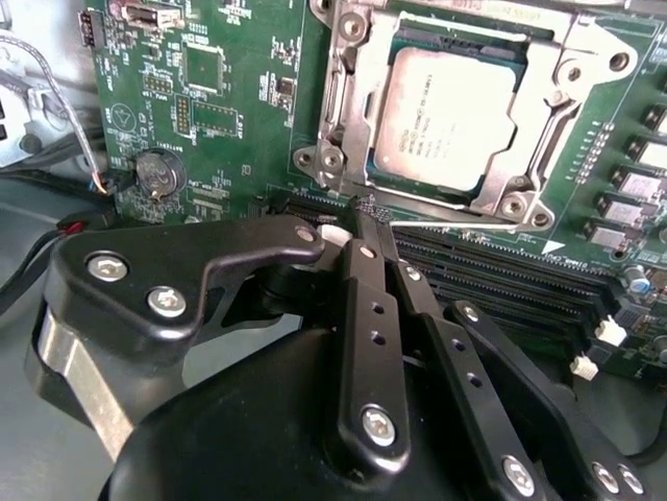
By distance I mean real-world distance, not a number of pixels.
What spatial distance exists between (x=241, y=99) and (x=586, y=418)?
0.499ft

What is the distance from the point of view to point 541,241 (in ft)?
0.53

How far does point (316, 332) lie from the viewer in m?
0.09

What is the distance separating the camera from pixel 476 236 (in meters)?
0.17

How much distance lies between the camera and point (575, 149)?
0.14 metres

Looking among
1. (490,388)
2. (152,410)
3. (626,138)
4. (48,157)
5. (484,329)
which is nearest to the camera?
(152,410)

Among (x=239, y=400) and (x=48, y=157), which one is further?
(x=48, y=157)

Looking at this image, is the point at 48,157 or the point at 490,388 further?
the point at 48,157

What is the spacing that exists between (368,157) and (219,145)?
6.6cm

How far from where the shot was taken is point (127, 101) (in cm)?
17.7

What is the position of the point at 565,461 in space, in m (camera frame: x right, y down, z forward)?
(0.047, 0.043, 0.082)

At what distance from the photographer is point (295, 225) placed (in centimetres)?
11.5

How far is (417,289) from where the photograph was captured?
0.12 meters

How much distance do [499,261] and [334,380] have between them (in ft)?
0.38

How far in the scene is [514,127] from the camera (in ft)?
0.45

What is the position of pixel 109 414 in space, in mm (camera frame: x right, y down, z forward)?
(-35, 26, 65)

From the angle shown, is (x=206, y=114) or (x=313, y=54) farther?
(x=206, y=114)

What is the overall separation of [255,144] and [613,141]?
5.13 inches

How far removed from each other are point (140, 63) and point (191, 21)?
0.03 meters

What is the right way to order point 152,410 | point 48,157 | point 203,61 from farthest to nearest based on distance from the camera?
point 48,157
point 203,61
point 152,410

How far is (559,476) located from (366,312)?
0.05 metres

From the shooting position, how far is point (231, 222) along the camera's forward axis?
102mm

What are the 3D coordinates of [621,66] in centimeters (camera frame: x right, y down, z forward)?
(8.9, -5.6, 12.5)
